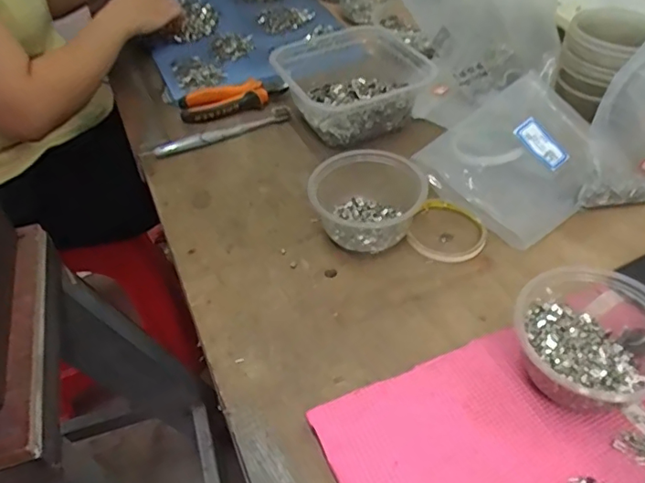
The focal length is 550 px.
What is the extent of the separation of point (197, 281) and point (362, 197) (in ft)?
0.640

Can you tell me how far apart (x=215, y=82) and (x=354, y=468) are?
1.868ft

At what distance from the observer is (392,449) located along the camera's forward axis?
0.409m

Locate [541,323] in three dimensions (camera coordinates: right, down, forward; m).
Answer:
(0.170, 0.064, 0.428)

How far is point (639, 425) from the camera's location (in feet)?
1.339

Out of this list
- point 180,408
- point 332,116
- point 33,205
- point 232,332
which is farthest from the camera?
point 180,408

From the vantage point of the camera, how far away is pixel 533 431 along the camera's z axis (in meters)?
0.413

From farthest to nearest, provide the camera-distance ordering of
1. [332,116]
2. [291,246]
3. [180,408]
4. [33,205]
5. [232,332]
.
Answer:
[180,408], [33,205], [332,116], [291,246], [232,332]

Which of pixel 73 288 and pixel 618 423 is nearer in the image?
pixel 618 423

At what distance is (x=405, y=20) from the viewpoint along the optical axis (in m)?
0.849

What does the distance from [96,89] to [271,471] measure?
2.142ft

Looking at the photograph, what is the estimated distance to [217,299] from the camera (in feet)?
1.725

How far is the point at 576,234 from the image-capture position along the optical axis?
1.854 ft

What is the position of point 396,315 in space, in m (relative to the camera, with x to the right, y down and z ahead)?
(0.067, 0.068, 0.504)

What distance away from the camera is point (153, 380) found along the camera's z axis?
0.917m

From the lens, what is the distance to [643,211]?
1.918 feet

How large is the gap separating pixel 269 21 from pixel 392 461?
2.408ft

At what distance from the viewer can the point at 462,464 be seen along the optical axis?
398mm

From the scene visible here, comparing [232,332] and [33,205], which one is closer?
[232,332]

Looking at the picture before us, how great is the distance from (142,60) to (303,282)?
20.02 inches

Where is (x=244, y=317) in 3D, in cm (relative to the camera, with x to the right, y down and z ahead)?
(-7.2, 7.0, 50.9)

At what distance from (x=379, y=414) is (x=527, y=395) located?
0.118 m

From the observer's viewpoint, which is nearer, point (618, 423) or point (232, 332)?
point (618, 423)
